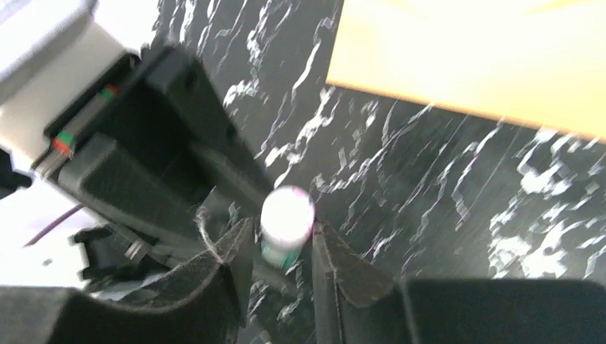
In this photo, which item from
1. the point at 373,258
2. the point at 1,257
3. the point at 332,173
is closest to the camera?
the point at 373,258

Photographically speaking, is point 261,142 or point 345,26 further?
point 261,142

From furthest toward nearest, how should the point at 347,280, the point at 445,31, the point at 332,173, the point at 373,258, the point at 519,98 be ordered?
the point at 332,173 → the point at 373,258 → the point at 445,31 → the point at 519,98 → the point at 347,280

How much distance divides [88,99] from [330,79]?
241 mm

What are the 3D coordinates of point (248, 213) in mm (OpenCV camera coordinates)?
(-31, 24, 208)

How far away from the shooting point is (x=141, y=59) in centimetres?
15.1

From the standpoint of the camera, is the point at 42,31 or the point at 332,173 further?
the point at 332,173

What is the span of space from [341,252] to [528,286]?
70mm

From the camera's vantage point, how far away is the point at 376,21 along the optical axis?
0.311 m

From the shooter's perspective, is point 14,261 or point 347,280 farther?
point 14,261

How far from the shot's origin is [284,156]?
395mm

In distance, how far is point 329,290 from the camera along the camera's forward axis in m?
0.078

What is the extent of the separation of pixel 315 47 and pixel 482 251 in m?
0.234

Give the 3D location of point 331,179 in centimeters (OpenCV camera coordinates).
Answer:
(2.8, 0.7, 35.2)

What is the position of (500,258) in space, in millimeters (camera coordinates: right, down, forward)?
(137, 60, 252)

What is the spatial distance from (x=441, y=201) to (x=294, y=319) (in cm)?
21.1

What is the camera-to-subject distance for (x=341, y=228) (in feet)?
1.134

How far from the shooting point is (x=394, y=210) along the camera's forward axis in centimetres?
30.7

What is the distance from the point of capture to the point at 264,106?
0.414m

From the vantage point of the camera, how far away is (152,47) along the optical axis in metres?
0.153

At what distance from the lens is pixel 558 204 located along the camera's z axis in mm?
229

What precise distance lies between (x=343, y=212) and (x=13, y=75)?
277mm
